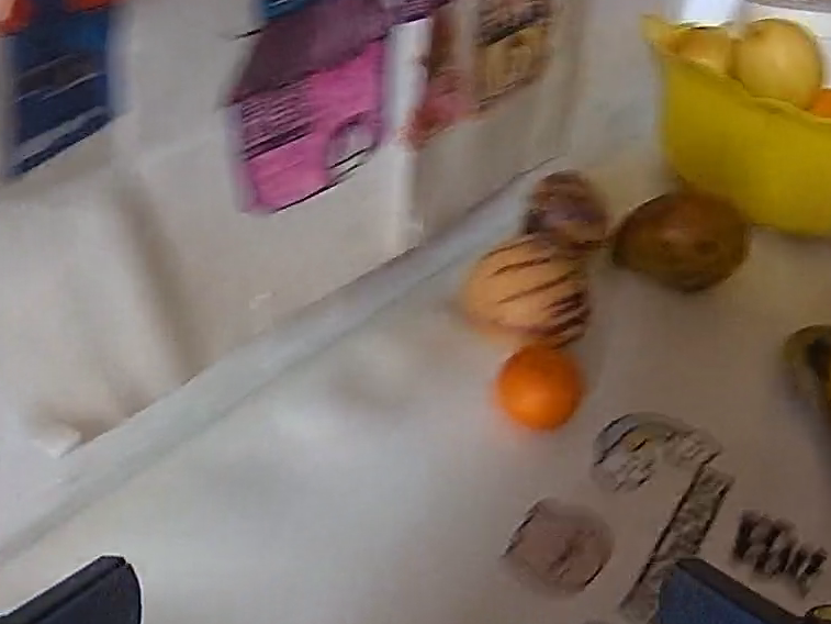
The distance from the small orange mandarin @ x=541, y=381 to the yellow bowl @ x=804, y=173 is 26 cm.
Measured from the camera, the farther of the small orange mandarin @ x=541, y=381 and the yellow bowl is the yellow bowl.
The real width of the small orange mandarin @ x=541, y=381 is roughly 3 cm.
